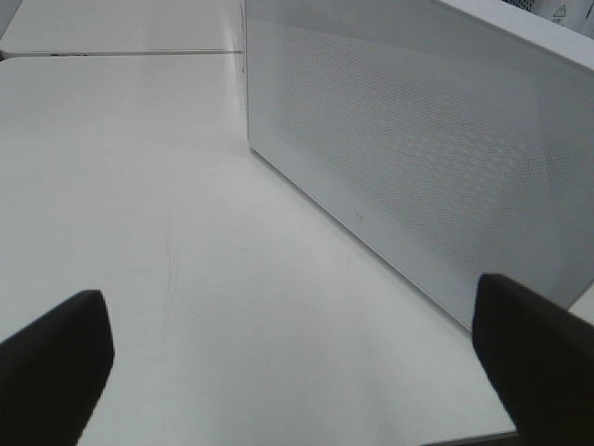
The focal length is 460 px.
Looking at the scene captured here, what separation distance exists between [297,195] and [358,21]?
0.715ft

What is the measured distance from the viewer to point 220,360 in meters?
0.377

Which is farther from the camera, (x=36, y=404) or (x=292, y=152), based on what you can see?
(x=292, y=152)

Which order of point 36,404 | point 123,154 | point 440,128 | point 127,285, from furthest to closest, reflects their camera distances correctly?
point 123,154, point 127,285, point 440,128, point 36,404

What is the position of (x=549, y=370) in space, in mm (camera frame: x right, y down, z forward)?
(50, 33, 91)

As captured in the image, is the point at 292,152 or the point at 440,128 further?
the point at 292,152

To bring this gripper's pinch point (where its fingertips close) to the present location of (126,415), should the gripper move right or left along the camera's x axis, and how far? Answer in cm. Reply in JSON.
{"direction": "left", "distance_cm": 12.6}

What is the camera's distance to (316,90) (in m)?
0.403

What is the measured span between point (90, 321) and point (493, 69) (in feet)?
0.827

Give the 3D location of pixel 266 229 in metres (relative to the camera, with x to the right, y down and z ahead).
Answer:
(-0.029, 0.027, 0.473)

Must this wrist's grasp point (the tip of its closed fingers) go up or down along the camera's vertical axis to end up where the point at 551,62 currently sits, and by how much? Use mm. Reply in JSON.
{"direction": "up", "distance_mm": 105}

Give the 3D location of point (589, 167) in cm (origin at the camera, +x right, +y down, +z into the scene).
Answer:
(16.1, -1.9, 25.2)

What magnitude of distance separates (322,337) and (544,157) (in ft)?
0.738

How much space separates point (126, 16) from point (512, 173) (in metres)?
0.696

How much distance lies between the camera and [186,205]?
49.0cm

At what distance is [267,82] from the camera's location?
0.453 m

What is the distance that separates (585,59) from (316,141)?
0.789 feet

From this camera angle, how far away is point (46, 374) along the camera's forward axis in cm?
9.2

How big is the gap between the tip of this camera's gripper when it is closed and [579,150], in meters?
0.212

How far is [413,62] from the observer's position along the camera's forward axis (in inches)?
12.24

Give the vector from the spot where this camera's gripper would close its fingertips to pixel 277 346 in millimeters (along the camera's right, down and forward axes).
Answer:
(-15, 89, 267)

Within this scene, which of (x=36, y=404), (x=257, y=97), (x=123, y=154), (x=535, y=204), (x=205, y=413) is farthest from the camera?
(x=123, y=154)

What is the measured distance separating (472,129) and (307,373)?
0.226 meters

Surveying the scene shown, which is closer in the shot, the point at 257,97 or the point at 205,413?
the point at 205,413

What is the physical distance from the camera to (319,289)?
427 millimetres

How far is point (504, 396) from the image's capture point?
0.359 feet

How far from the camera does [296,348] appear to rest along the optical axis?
0.386m
